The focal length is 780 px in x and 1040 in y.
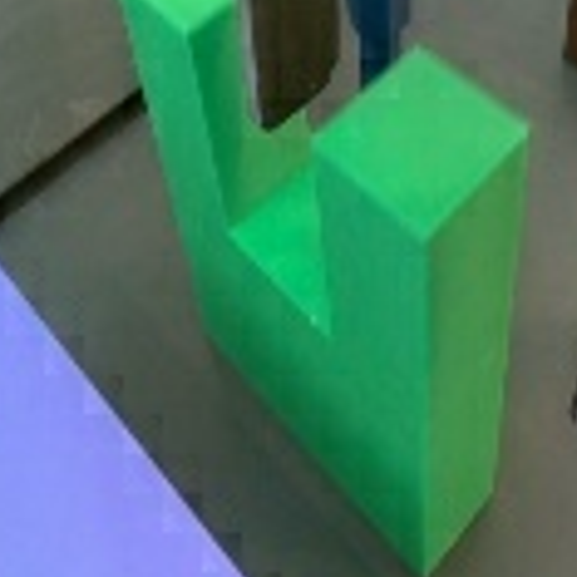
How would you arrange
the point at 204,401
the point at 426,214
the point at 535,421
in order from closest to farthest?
the point at 426,214 → the point at 535,421 → the point at 204,401

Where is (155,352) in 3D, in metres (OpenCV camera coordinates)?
(-0.043, 0.016, 0.262)

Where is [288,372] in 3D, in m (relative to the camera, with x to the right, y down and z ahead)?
(0.000, 0.018, 0.217)

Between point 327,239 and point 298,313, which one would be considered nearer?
point 327,239

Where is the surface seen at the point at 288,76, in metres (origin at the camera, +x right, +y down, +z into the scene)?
(0.001, -0.035, 0.176)

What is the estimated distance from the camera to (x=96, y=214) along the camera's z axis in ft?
0.988

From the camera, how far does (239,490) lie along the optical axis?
23.0cm

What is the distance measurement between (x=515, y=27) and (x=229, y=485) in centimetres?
19.8

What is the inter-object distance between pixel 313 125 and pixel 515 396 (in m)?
0.123

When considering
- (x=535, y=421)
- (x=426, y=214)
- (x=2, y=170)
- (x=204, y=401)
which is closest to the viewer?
(x=426, y=214)

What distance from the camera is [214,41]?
18.0cm

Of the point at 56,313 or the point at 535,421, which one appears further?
the point at 56,313

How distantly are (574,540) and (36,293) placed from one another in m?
0.192

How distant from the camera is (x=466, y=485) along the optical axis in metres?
0.197

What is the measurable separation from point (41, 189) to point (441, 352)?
0.204m

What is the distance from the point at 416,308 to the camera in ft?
0.479

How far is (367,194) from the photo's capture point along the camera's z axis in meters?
0.143

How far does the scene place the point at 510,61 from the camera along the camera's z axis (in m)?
0.318

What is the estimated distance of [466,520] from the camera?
209 mm

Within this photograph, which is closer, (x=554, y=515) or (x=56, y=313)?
(x=554, y=515)

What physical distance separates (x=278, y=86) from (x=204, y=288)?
0.260 ft

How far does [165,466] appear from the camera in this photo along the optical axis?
0.782 ft
